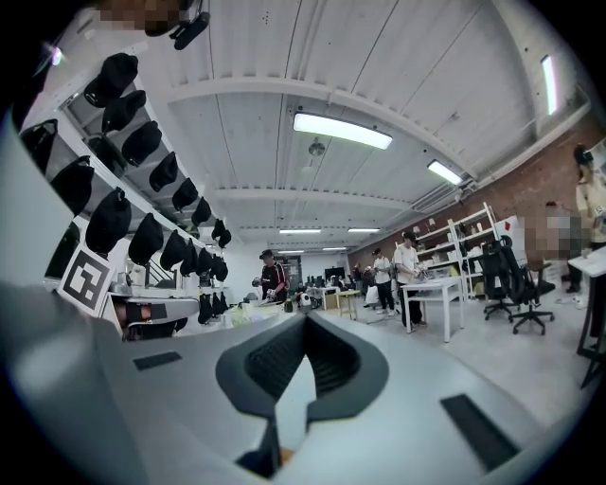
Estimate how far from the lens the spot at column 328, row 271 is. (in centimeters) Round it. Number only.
495
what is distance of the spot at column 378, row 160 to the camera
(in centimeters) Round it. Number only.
209
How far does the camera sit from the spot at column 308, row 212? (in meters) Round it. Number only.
3.69
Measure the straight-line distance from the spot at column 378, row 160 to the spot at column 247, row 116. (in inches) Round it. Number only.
82
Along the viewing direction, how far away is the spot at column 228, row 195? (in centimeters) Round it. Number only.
245
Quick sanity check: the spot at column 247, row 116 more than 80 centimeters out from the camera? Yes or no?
yes
